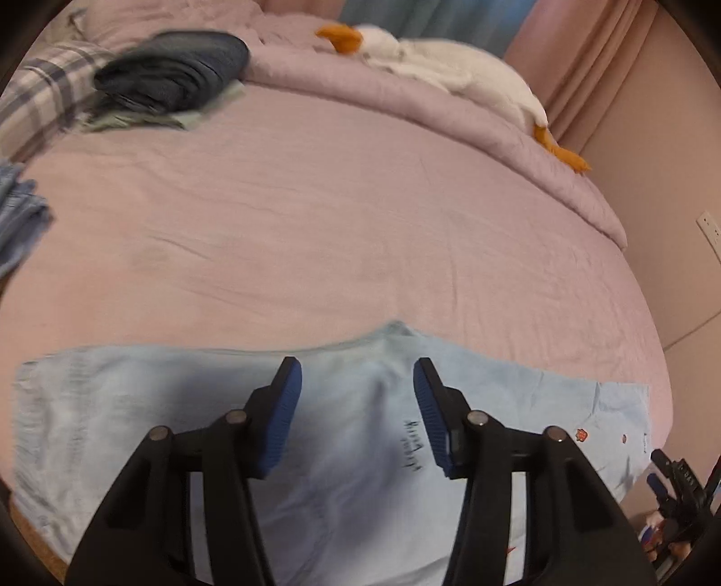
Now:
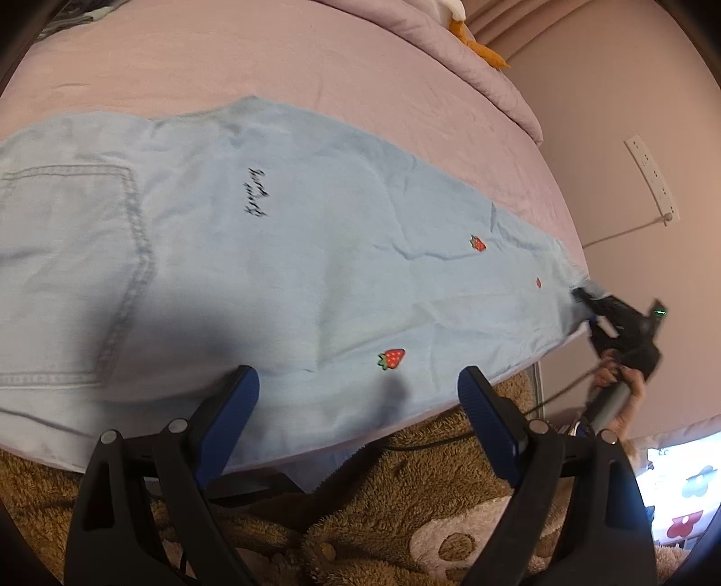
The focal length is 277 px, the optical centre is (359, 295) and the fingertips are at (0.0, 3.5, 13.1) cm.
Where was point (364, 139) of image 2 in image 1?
[506, 371]
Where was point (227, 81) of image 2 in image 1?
[363, 280]
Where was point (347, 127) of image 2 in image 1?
[493, 363]
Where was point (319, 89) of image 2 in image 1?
[453, 283]
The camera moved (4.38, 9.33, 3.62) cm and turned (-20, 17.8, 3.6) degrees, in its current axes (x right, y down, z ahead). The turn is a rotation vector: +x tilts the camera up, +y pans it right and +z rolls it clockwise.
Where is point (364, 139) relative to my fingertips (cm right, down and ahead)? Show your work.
Same point in image 1: (506, 371)
Lens distortion: too large to triangulate
Depth by eye: about 19.5 cm
Right of the camera: about 0.4 cm
Down from the camera: about -12.3 cm
From the fingertips = (right, down, depth) - fingertips = (0.4, -12.3, 19.5) - (0.0, 3.5, 13.1) = (0.4, -15.8, 6.4) cm
Between the fingers? no
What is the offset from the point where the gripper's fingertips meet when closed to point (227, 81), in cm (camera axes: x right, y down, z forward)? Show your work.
Same point in image 1: (363, 280)
Lens distortion: too large to triangulate
Depth by eye: about 15.5 cm
Right of the camera: about -10.7 cm
Down from the camera: about -17.3 cm
From the fingertips = (right, down, depth) - fingertips = (-10.7, -17.3, 15.5) - (0.0, 3.5, 13.1) = (-10.7, -20.8, 2.4) cm
Between the fingers? no
